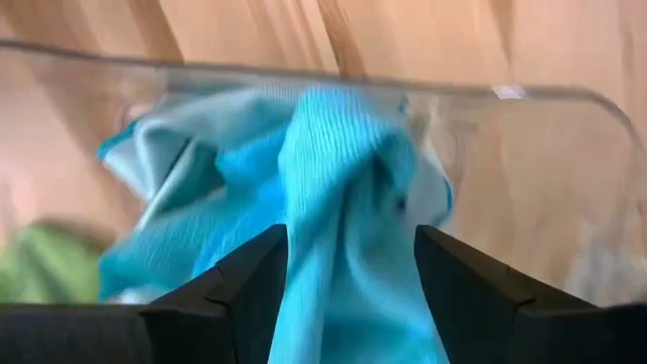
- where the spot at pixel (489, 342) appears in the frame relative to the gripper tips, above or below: below
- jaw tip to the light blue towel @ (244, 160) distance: 3 inches
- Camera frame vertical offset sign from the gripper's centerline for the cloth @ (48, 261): down
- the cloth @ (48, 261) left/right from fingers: left 8 inches
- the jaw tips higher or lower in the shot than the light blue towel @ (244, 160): lower
